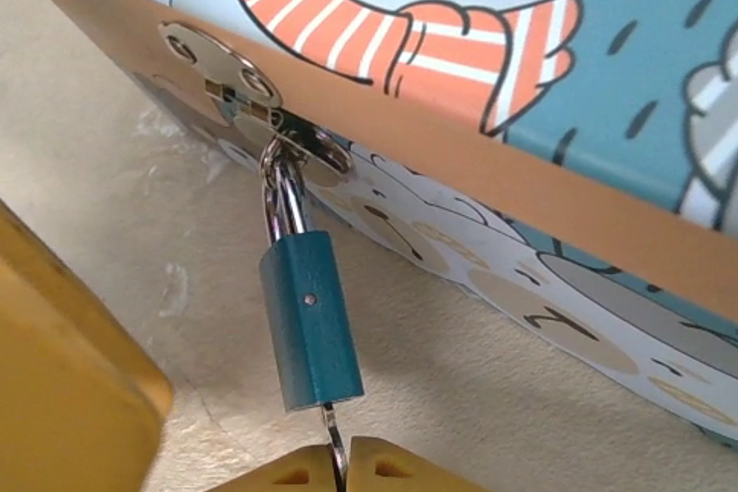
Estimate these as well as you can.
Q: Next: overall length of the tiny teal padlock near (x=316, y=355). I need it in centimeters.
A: 4.1
